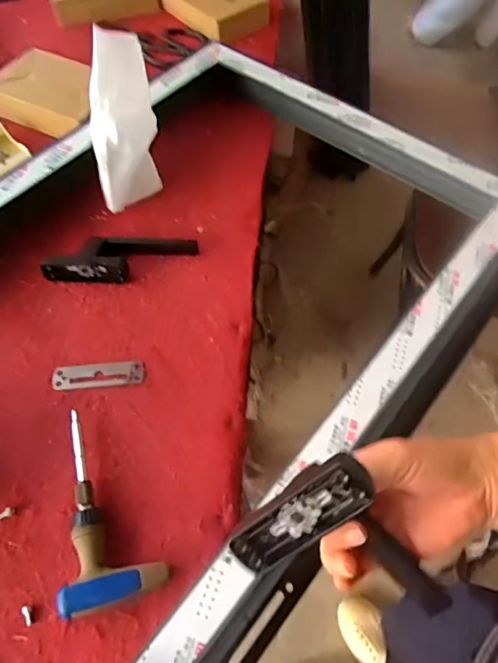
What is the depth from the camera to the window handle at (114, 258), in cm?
60.5
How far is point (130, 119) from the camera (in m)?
0.613
